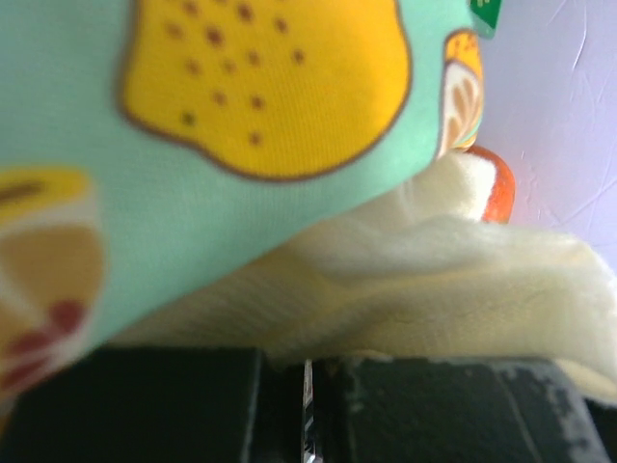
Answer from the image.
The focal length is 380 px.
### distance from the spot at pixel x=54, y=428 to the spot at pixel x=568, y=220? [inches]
About 25.1 in

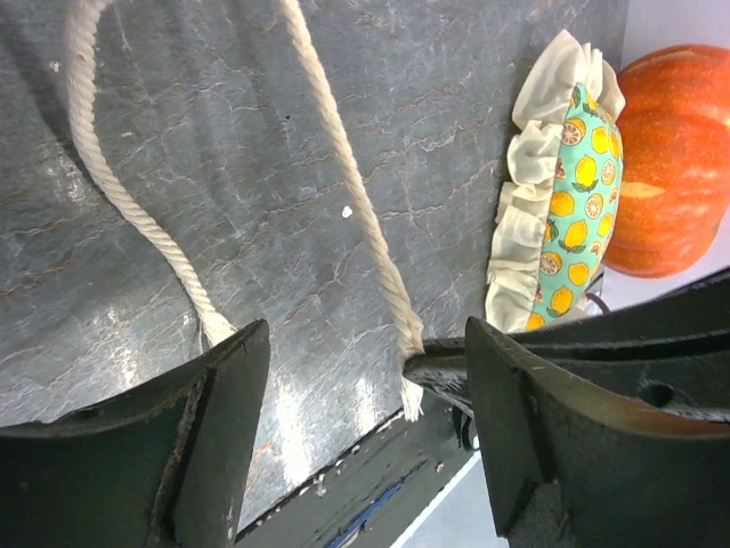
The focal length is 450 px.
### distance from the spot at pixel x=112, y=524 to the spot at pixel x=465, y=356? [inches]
About 4.3 in

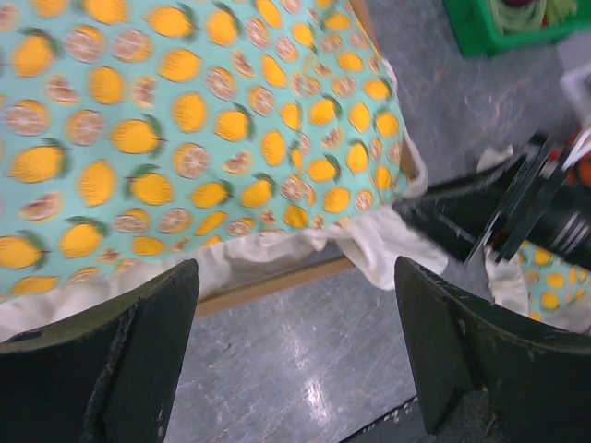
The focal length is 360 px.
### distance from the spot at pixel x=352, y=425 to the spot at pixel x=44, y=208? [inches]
About 14.3 in

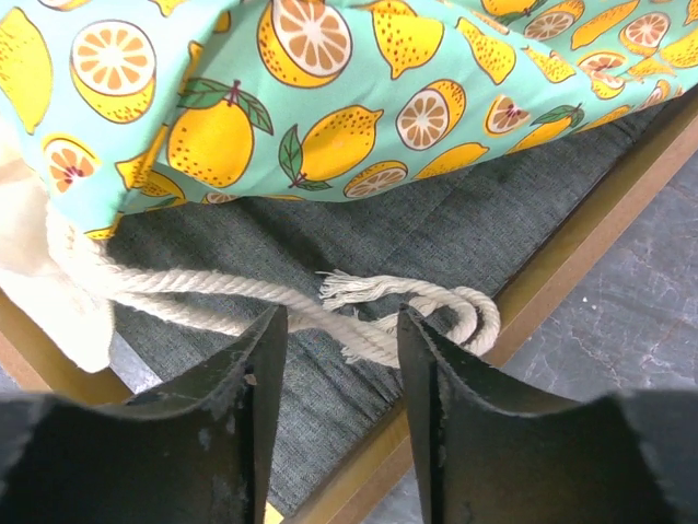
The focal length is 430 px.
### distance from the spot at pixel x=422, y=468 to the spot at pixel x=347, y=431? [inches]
About 3.8 in

